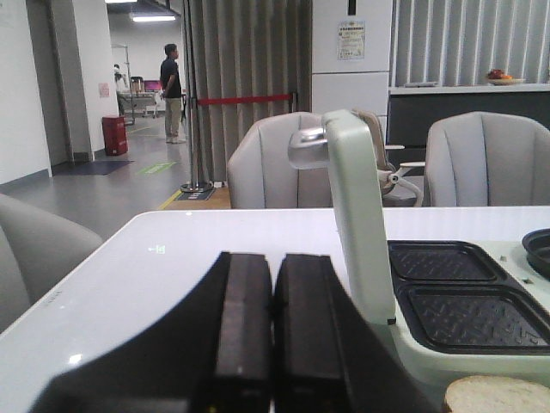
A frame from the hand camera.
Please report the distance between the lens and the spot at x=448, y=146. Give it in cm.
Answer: 133.9
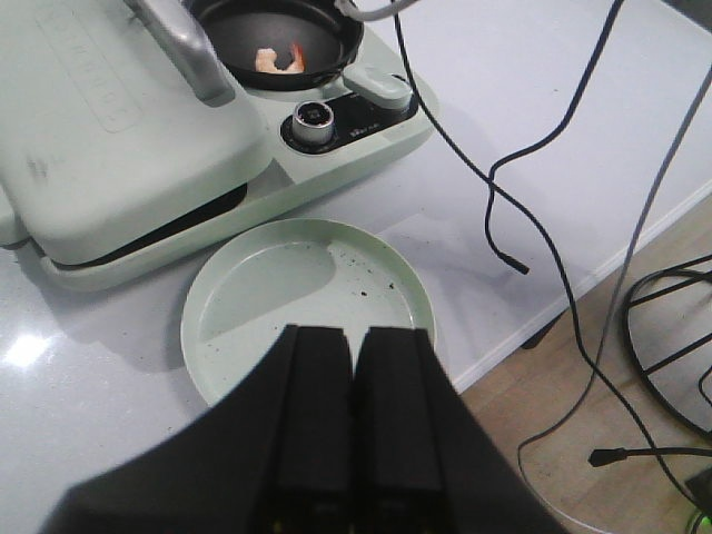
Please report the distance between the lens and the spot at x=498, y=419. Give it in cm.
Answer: 119.6
